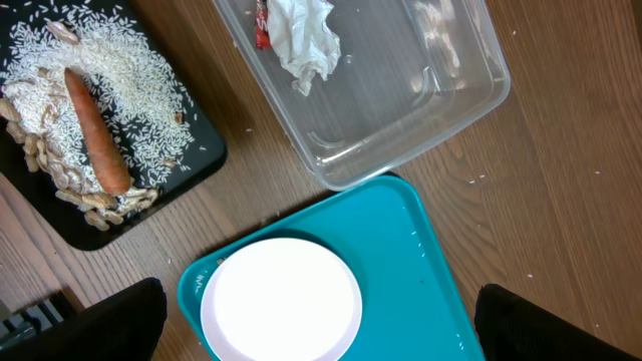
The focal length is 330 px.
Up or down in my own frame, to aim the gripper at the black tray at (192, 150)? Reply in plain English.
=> To aim directly at the black tray at (192, 150), the end effector must shift, in its own frame, down.
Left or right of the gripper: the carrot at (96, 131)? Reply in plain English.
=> The carrot at (96, 131) lies to the gripper's left.
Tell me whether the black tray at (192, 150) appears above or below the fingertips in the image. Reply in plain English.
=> In the image, the black tray at (192, 150) is above the fingertips.
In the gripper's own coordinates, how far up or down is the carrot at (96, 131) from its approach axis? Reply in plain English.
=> The gripper's vertical error to the carrot at (96, 131), expressed in its own frame, is 2.1 cm down.
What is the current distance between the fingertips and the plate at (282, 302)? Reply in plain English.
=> Distance from the fingertips to the plate at (282, 302): 31.1 cm.
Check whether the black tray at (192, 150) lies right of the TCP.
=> No
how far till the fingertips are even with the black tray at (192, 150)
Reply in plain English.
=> The fingertips would come level with the black tray at (192, 150) after a forward move of 25.0 cm.
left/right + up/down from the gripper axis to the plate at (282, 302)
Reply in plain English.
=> Aligning the claw with the plate at (282, 302) in the tool frame takes 4.7 cm left and 22.4 cm down.
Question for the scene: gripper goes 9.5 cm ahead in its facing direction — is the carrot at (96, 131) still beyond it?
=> Yes
